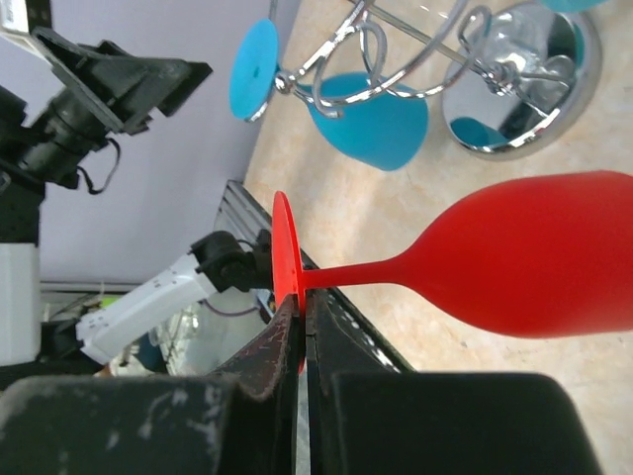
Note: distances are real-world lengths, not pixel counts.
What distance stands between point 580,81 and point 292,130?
18.20 inches

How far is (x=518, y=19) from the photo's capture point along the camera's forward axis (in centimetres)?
35.9

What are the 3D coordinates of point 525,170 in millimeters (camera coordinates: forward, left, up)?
(360, -196, 66)

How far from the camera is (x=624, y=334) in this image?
11.51 inches

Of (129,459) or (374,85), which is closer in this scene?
(129,459)

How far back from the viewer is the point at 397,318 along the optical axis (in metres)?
0.471

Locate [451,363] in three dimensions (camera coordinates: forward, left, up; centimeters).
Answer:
(40.8, -14.3, -13.0)

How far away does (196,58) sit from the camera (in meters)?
0.729

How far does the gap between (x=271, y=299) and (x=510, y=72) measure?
1.637ft

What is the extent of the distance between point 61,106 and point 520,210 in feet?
1.362

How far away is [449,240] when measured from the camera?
167 mm

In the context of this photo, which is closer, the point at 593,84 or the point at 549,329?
the point at 549,329

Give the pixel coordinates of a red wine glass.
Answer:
(539, 253)

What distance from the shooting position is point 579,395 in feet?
1.027

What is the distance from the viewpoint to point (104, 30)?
2.103 feet

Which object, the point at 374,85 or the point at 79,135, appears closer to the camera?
the point at 374,85

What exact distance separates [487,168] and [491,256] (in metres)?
0.266

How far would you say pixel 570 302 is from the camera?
0.508 ft
